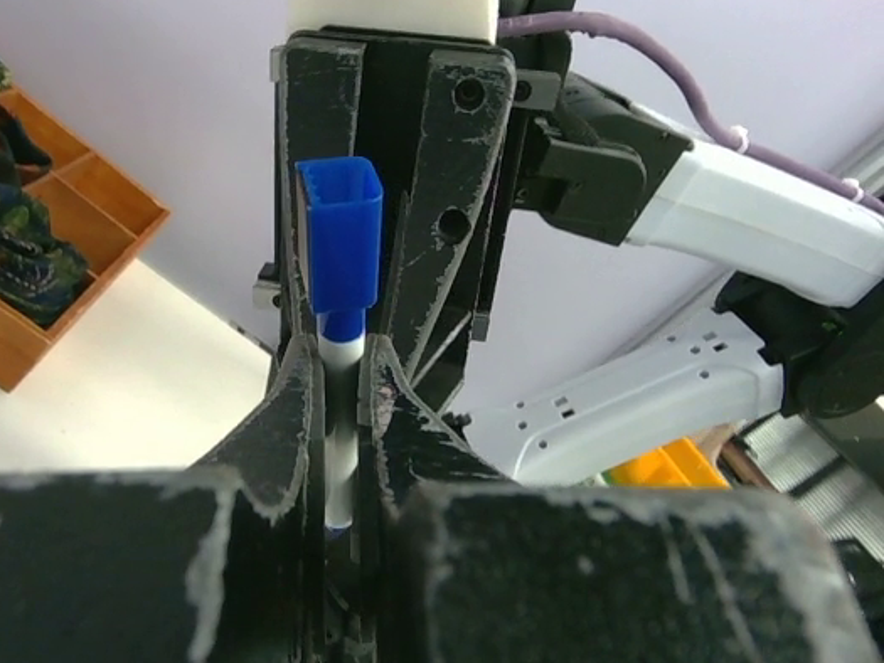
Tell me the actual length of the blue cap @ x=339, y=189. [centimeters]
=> The object referred to as the blue cap @ x=339, y=189 is roughly 3.3 cm long.
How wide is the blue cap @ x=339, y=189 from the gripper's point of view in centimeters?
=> The blue cap @ x=339, y=189 is roughly 1.3 cm across.
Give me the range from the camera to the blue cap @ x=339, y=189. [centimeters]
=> The blue cap @ x=339, y=189 is at a depth of 11.0 cm.
